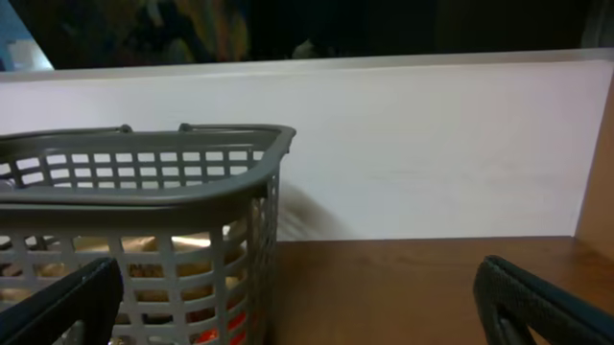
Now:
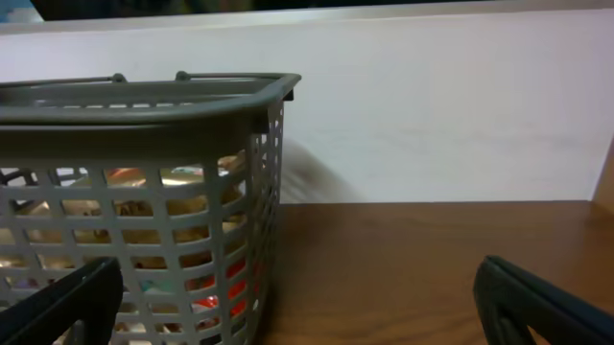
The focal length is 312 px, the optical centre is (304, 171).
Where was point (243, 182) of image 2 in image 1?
[244, 242]
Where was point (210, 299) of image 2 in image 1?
out of view
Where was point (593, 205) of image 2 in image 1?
[576, 240]
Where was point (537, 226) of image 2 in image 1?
[523, 262]
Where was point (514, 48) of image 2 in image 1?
[492, 95]
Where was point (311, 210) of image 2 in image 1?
[306, 247]
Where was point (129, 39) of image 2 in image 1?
[134, 88]
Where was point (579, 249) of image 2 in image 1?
[563, 286]
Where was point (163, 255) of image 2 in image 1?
[171, 312]
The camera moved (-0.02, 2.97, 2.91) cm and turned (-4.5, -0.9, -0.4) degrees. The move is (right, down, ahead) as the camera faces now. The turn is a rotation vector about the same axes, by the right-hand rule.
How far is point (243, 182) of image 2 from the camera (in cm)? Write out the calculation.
Same point in image 1: (244, 242)
Lens distortion: small
With the camera's turn undone = (244, 242) rotated by (4.5, 0.9, 0.4) degrees = (249, 216)
Shift in y = 216 − 182 = 34 px
Pixels from centre = 216 − 171 = 45 px
Depth = (focal length × move down − pixels from centre × move ahead) / shift = (312 × 2.97 − 45 × 2.91) / 34 = (926.64 − 130.95) / 34 = 795.69 / 34 = 23.4 cm
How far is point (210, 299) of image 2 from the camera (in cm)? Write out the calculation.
Same point in image 1: out of view, so can't triangulate
Depth by eye ≈ 25.7 cm
